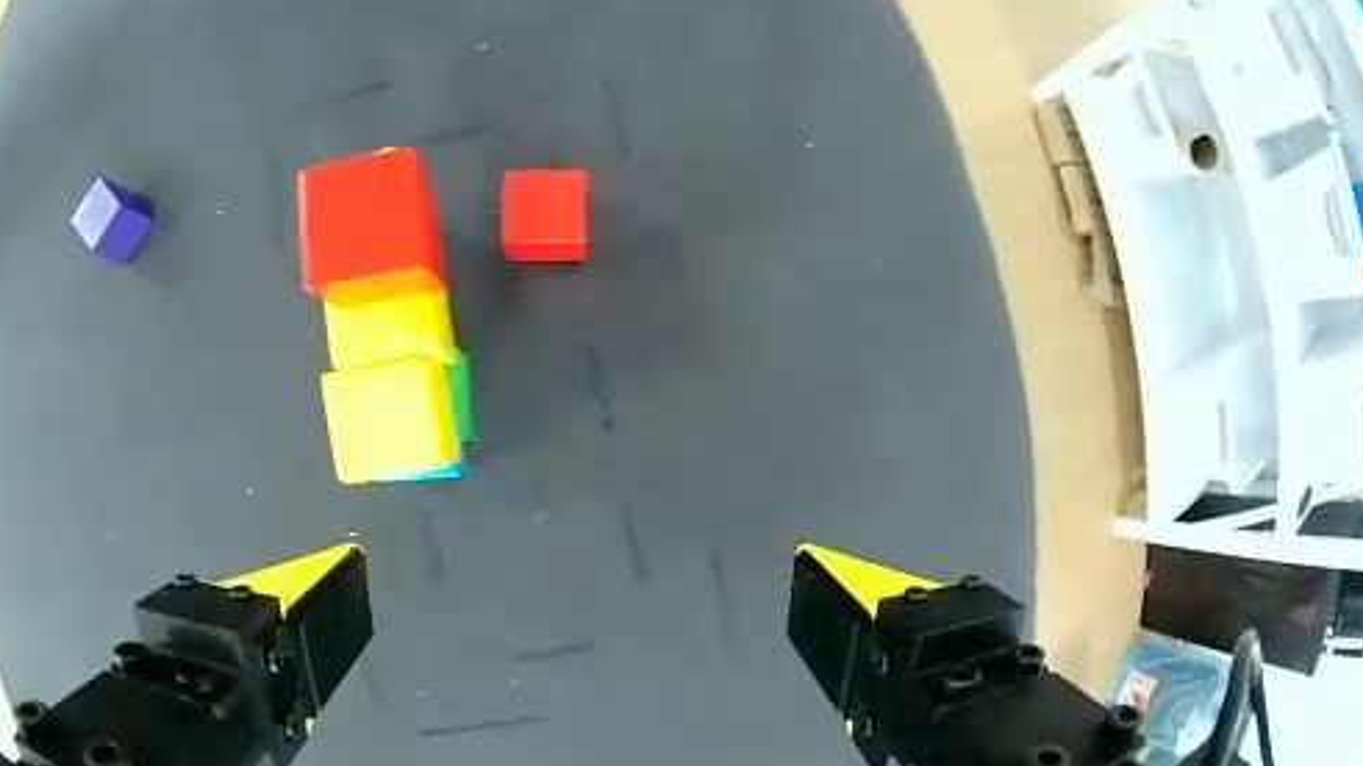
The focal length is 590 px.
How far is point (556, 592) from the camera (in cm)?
23.0
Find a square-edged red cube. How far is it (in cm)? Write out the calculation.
Position in the image: (542, 201)
Opposite edges: (501, 216), (587, 216)
Apparent size = 587 - 501 = 86 px
True size ≈ 3.3 cm
Distance from the camera = focal length × true size / apparent size = 590 × 3.3 / 86 = 22.6 cm
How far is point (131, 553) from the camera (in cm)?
21.7
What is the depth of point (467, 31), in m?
0.253
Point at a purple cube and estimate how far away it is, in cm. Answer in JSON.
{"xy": [112, 217], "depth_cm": 20.5}
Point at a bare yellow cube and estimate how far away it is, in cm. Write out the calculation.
Position in the image: (390, 412)
Opposite edges: (380, 361), (401, 476)
Apparent size = √((401 - 380)² + (476 - 361)²) = 117 px
True size ≈ 3.1 cm
Distance from the camera = focal length × true size / apparent size = 590 × 3.1 / 117 = 15.6 cm
